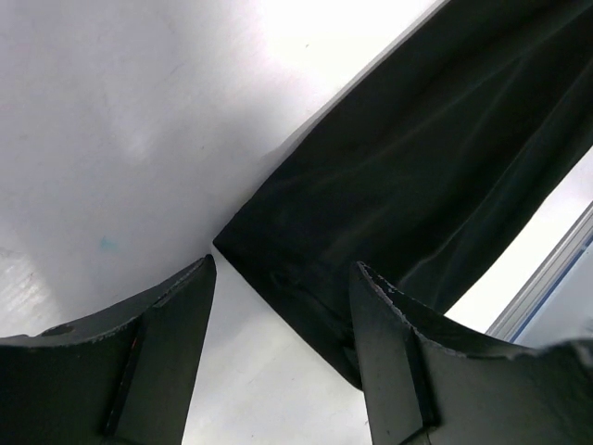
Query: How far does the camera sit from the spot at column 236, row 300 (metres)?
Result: 0.169m.
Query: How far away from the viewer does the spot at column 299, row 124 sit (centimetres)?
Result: 15.0cm.
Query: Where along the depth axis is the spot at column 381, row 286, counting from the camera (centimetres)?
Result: 11.4cm.
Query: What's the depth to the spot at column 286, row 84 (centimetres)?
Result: 14.0cm.
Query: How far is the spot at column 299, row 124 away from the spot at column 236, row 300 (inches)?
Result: 3.3in.
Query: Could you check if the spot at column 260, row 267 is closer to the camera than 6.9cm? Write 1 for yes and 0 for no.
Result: 0
